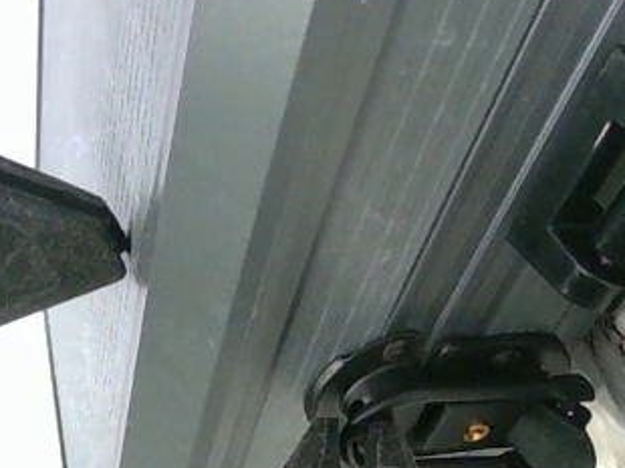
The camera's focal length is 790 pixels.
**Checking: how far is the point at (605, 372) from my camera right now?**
about 17.2 cm

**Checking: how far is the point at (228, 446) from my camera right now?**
about 15.6 cm

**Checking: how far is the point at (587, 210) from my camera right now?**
about 11.9 cm

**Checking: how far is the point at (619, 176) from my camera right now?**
about 11.5 cm

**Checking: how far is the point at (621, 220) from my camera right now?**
about 11.2 cm

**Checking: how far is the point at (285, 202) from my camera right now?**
about 11.7 cm

